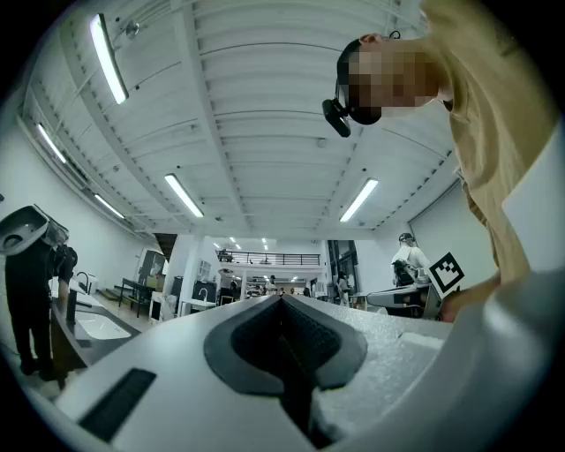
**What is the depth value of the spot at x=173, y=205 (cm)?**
274.3 cm.

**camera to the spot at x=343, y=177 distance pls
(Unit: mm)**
2269 mm.

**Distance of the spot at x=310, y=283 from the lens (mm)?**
4058 mm.

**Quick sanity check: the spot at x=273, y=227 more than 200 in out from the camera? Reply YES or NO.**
NO.

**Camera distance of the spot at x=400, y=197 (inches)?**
105.3 in.

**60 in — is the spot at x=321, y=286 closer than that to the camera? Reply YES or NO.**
NO.

